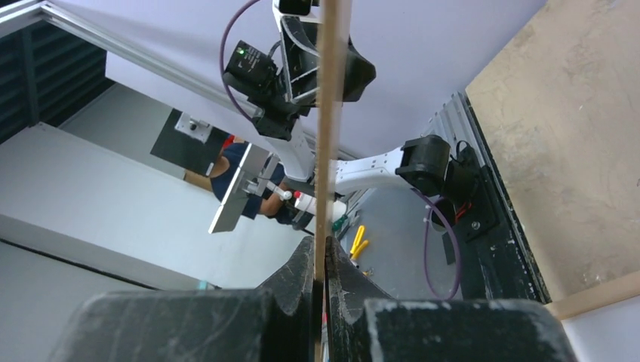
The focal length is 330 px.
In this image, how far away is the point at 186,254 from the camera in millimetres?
2695

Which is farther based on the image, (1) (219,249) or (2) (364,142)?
(1) (219,249)

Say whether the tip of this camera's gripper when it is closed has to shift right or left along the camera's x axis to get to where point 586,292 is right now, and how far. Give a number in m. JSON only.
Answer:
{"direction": "right", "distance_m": 0.284}

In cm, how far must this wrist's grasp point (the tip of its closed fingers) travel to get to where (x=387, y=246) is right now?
66.4

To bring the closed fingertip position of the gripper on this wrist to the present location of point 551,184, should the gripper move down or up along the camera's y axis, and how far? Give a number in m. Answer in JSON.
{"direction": "up", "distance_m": 0.028}

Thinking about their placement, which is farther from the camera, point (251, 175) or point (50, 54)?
point (50, 54)

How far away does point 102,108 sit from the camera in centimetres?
314.4

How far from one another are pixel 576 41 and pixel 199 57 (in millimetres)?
754

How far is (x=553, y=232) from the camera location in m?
0.42

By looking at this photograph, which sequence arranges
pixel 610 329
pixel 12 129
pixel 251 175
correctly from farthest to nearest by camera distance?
pixel 12 129, pixel 251 175, pixel 610 329

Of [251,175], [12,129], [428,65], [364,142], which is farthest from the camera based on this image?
[12,129]

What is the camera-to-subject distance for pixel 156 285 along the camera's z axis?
267.8 cm

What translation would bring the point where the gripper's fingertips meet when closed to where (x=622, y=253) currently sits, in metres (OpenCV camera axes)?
(0.313, 0.045, 0.191)

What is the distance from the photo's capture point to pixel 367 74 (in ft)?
1.11

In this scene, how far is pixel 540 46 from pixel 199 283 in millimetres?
2722

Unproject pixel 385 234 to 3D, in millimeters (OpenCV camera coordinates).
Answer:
(148, 123, 820)

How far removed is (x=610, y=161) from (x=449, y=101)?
17.36 inches

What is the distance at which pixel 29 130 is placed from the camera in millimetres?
2669

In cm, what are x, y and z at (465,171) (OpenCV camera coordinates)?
(24.3, -2.5, 57.0)

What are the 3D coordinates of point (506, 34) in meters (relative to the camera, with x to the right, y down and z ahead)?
(0.375, -0.314, 0.672)

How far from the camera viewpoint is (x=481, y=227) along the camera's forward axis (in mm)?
526

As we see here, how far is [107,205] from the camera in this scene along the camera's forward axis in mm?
2620

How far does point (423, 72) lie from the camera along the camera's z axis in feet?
2.47

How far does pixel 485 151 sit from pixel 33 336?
116.86 inches

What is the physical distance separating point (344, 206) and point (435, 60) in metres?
0.56

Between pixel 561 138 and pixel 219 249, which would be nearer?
pixel 561 138

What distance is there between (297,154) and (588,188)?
442 mm
